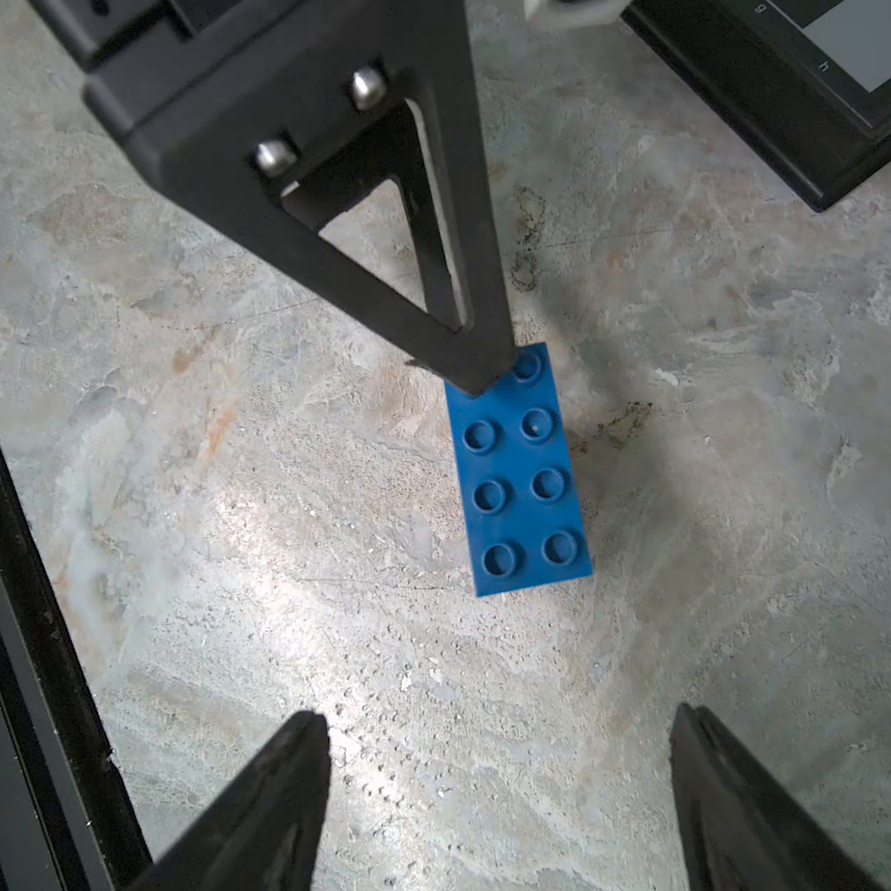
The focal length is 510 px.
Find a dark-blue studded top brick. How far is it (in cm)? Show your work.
Position in the image: (513, 460)
Endpoints: (459, 480), (569, 458)
Apparent size = sqrt((569 - 459)^2 + (480 - 458)^2) = 112 px
Actual size: about 3.2 cm
Distance from the camera = focal length * actual size / apparent size = 510 * 3.2 / 112 = 14.6 cm
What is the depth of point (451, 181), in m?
0.113
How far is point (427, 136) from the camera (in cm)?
10.9
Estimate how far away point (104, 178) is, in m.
0.273
